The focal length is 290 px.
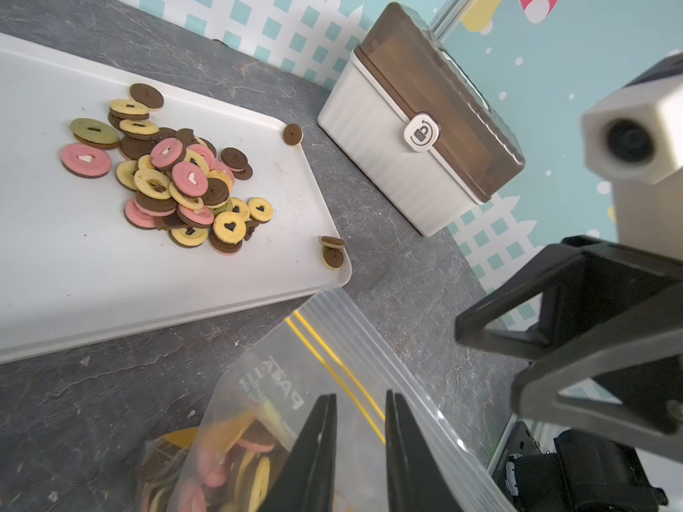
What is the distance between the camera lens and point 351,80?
1.513ft

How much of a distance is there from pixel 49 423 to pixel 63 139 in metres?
0.21

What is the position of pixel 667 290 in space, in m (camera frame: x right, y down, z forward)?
(0.131, 0.013, 0.107)

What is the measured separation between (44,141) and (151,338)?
0.18m

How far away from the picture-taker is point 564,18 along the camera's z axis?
0.51m

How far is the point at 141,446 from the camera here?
0.20m

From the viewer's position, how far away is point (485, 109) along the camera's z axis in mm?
458

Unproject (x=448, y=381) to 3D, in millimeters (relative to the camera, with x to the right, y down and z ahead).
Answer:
(157, 169, 409)

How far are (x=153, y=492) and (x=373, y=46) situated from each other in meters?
0.53

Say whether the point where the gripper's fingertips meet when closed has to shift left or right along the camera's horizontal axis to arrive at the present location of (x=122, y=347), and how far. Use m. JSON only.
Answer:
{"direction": "left", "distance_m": 0.162}

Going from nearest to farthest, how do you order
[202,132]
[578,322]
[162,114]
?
[578,322] → [162,114] → [202,132]

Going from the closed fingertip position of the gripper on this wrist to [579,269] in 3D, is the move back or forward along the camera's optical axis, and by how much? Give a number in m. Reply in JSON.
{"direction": "forward", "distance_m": 0.052}

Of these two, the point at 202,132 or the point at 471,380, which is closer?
the point at 202,132

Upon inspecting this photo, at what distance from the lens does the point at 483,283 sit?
67.5 centimetres

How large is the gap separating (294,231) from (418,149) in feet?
0.81

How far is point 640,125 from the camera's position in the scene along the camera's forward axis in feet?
0.35

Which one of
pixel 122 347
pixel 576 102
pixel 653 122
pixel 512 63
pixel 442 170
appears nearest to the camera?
pixel 653 122

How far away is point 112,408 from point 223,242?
141 millimetres

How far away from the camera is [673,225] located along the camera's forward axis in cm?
11.8

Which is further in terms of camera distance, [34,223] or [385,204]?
[385,204]

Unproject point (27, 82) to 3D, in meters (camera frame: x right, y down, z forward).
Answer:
(-0.273, -0.142, 0.263)

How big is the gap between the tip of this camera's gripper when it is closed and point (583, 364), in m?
0.09

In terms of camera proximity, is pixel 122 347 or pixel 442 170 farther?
pixel 442 170

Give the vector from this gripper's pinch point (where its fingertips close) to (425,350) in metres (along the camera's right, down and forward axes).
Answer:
(0.117, 0.081, 0.316)

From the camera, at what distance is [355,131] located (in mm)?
505

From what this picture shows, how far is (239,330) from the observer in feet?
0.88

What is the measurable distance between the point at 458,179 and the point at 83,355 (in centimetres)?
49.1
